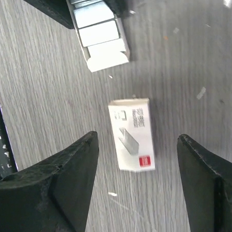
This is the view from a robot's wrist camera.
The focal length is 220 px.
The range from the camera to the white staple-box sleeve at x=132, y=135 is 6 inches.
